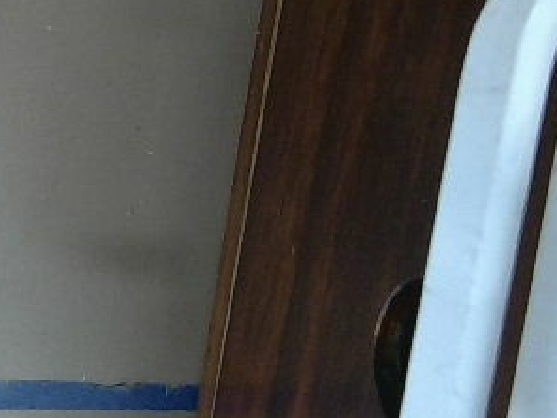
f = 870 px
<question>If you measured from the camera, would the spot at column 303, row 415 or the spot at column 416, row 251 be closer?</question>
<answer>The spot at column 416, row 251.</answer>
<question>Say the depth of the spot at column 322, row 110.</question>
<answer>252mm.</answer>
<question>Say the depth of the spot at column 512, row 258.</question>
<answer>140mm.</answer>
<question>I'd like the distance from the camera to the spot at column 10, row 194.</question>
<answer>267mm.</answer>
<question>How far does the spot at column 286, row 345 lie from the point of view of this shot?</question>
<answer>261mm.</answer>
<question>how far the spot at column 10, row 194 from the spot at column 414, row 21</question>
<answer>134mm.</answer>
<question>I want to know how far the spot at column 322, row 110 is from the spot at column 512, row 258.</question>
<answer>120mm.</answer>
